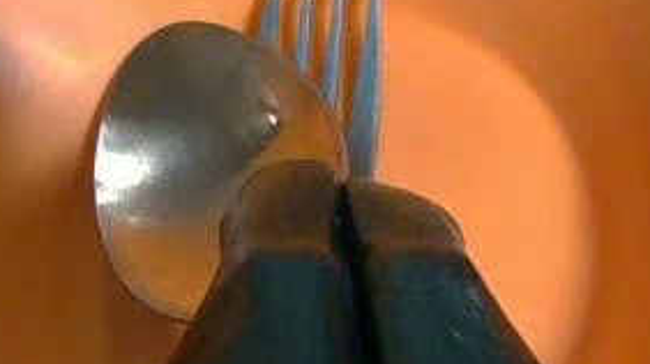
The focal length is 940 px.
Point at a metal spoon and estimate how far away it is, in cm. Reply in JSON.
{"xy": [185, 160], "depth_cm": 15.7}
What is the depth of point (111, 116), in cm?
16.7
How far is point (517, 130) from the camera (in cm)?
14.5
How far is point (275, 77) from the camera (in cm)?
15.4
